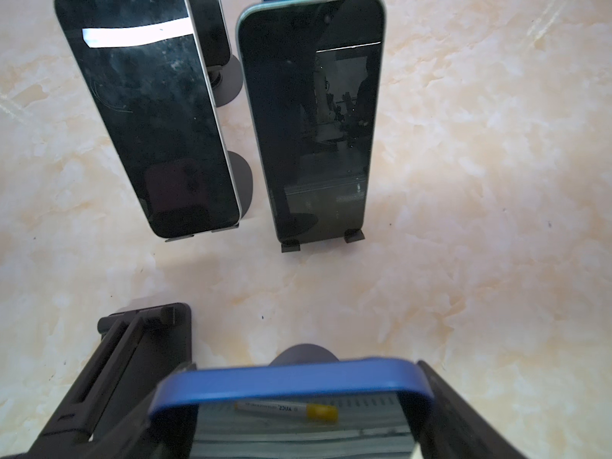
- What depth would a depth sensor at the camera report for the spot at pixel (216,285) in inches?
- 9 inches.
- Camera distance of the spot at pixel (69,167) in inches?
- 10 inches.
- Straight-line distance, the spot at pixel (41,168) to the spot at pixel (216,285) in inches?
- 9 inches.
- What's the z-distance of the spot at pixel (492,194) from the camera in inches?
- 10 inches.
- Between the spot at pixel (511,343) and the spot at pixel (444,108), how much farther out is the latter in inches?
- 3 inches.
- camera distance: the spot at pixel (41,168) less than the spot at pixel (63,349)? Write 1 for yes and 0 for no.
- 0
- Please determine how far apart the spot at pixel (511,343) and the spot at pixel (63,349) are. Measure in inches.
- 14 inches.
